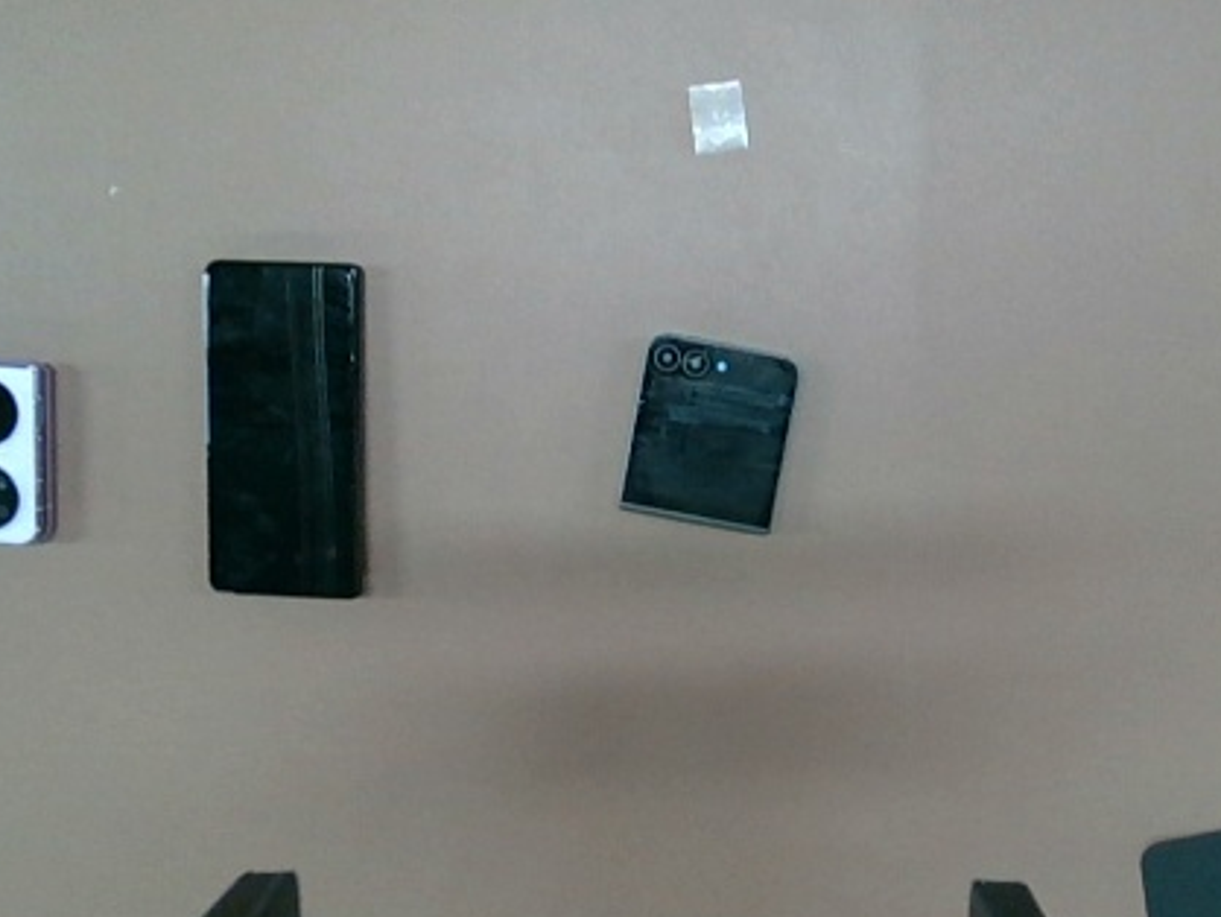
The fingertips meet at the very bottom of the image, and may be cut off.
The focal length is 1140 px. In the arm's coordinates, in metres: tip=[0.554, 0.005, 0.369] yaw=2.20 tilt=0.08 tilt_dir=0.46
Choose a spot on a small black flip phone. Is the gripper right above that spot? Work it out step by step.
Small black flip phone: pixel (714, 436)
Spot straight below the gripper: (699, 475)
Error right in the image ≈ 0.007 m
Error up in the image ≈ 0.017 m
Image right, in the arm's axes = (cos(yaw), sin(yaw)) = (cos(2.20), sin(2.20)) = (-0.589, 0.808)
Image up, in the arm's axes = (-sin(yaw), cos(yaw)) = (-0.808, -0.589)
Move = error right × image right + error up × image up = 0.007 × (-0.589, 0.808) + 0.017 × (-0.808, -0.589) = (-0.018, -0.004) m
New position = tip + move = (0.554, 0.005) + (-0.018, -0.004) = (0.536, 0.001) m
Length of the move = √((-0.018)² + (-0.004)²) = 0.018 m
Lined up (within 0.02 m)? 0.018 < 0.02, so yes
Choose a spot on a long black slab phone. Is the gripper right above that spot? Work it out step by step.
Long black slab phone: pixel (287, 430)
Spot straight below the gripper: (699, 475)
Error right in the image ≈ -0.190 m
Error up in the image ≈ 0.024 m
Image right, in the arm's axes = (cos(yaw), sin(yaw)) = (cos(2.20), sin(2.20)) = (-0.589, 0.808)
Image up, in the arm's axes = (-sin(yaw), cos(yaw)) = (-0.808, -0.589)
Move = error right × image right + error up × image up = -0.190 × (-0.589, 0.808) + 0.024 × (-0.808, -0.589) = (0.093, -0.168) m
New position = tip + move = (0.554, 0.005) + (0.093, -0.168) = (0.647, -0.163) m
Length of the move = √(0.093² + (-0.168)²) = 0.192 m
Lined up (within 0.02 m)? 0.192 ≥ 0.02, so no
